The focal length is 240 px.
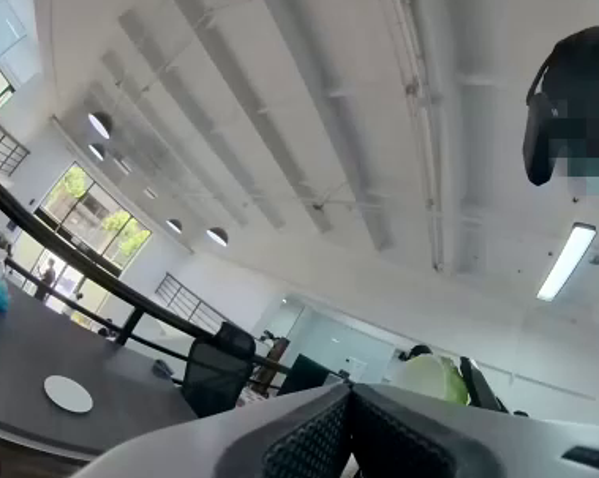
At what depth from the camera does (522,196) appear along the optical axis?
5.751ft

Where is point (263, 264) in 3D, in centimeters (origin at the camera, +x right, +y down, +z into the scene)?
(-88.9, 60.4, 584.6)

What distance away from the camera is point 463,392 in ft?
0.570

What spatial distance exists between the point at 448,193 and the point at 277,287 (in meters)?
4.068

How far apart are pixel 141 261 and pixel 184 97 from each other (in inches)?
209.66

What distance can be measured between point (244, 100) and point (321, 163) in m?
1.496

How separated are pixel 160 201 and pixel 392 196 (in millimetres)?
6505

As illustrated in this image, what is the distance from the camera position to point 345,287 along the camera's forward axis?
4.311 m

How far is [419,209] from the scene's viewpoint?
2972 millimetres

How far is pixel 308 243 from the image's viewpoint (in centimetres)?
548.7

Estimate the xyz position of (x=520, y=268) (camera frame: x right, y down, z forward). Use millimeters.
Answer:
(2828, 321, 2247)

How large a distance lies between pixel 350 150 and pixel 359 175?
410 mm

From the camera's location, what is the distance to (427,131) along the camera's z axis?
185.8 cm

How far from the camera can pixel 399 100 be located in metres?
2.063

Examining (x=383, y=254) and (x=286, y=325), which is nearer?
(x=383, y=254)

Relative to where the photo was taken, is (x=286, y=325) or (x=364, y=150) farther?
(x=286, y=325)

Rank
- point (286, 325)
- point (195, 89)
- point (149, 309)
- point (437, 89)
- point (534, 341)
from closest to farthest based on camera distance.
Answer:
1. point (149, 309)
2. point (437, 89)
3. point (534, 341)
4. point (195, 89)
5. point (286, 325)

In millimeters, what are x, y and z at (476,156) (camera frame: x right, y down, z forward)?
(1662, -860, 1880)

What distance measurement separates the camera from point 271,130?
3.770 metres

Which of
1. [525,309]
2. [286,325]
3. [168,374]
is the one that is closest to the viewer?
[168,374]

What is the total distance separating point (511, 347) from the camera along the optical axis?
214.4 cm

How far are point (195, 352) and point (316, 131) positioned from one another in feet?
9.754

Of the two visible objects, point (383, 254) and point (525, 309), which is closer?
point (525, 309)
